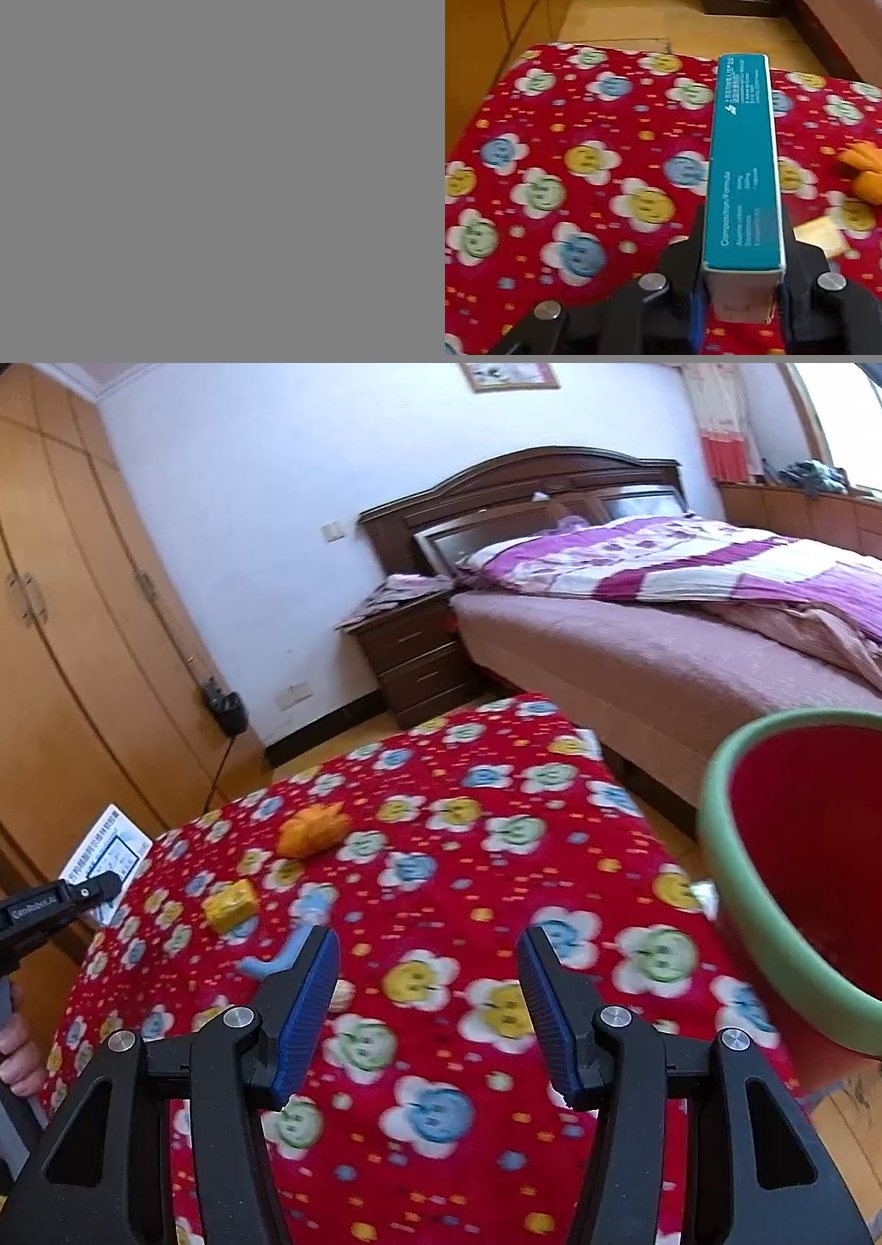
What's the distance to the teal box at x=745, y=171 from the camera position? Answer in centimeters. A rough figure will do.
=> Approx. 9 cm
Roughly how far is the orange peel at x=876, y=176 from the teal box at x=745, y=171 in the actual scene? Answer in centimeters. A rough figure will do.
=> Approx. 18 cm
depth from camera for the worktop at x=551, y=181
Answer in centimeters. A rough figure will do.
=> Approx. 24 cm
